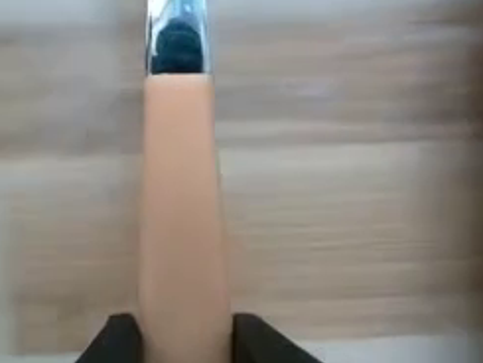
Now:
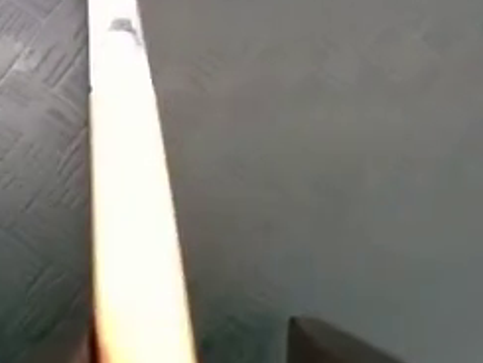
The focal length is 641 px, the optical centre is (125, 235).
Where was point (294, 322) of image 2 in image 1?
on the gripper
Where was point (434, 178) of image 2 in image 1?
out of view
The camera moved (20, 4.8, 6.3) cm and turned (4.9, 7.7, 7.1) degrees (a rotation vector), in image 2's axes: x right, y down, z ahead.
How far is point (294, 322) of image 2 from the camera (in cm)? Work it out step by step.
Match in image 1: it moves with the camera, so can't triangulate
Depth by eye ≈ 10.4 cm
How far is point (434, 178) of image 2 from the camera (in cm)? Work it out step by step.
Match in image 1: out of view, so can't triangulate
Depth by eye ≈ 12.3 cm
